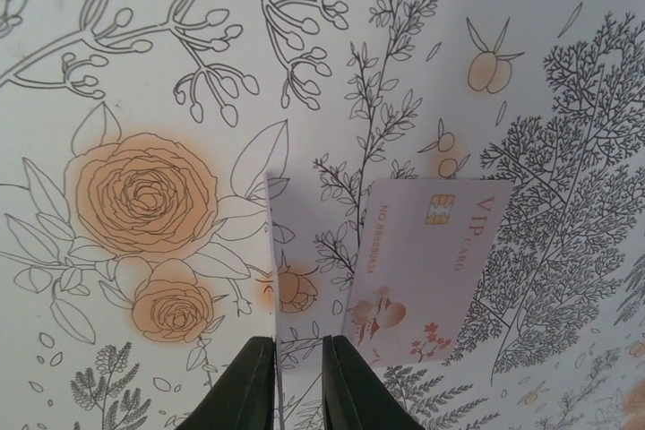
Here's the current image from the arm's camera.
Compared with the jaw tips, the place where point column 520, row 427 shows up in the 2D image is lower.
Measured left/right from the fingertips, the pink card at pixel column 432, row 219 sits 4.4 cm right.
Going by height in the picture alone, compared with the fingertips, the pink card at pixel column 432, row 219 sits higher.
